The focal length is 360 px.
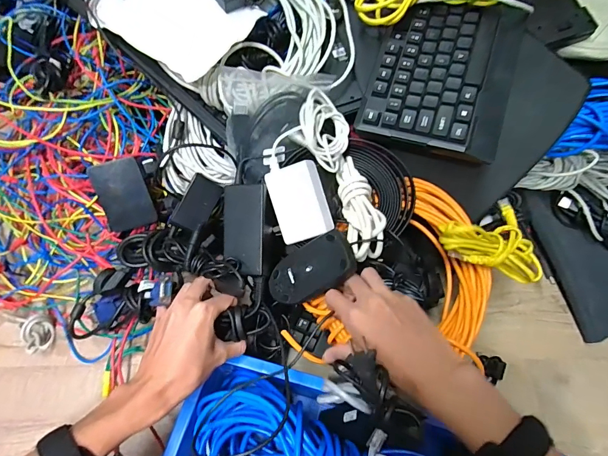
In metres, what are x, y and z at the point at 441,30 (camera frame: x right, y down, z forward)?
(0.166, -0.238, 0.429)

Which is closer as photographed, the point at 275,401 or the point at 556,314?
the point at 275,401

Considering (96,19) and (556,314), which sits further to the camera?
(556,314)

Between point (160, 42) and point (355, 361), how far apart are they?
1.363 feet

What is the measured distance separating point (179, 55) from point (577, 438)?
695mm

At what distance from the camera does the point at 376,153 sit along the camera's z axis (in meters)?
0.467

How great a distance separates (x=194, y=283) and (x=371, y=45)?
0.377 meters

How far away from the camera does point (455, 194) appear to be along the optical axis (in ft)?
1.576

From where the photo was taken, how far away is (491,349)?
20.15 inches

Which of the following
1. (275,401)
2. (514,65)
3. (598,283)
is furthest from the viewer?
(598,283)

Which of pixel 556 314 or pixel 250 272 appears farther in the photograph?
pixel 556 314

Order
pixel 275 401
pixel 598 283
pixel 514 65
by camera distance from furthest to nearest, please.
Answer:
pixel 598 283 > pixel 514 65 > pixel 275 401

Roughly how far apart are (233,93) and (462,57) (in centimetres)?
27.1

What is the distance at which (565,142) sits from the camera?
1.475 feet

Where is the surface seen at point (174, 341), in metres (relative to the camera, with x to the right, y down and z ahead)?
(-0.127, 0.111, 0.349)

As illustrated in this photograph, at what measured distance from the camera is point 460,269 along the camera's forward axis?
44.6 cm

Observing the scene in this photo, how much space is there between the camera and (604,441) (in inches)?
18.30

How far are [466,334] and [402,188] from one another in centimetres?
18.8

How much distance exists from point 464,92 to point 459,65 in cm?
3.6

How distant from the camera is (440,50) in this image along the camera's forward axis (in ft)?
1.384

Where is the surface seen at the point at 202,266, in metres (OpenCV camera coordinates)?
(-0.114, 0.042, 0.397)

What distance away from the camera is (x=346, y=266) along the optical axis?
37.0 centimetres

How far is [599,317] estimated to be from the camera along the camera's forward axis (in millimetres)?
516
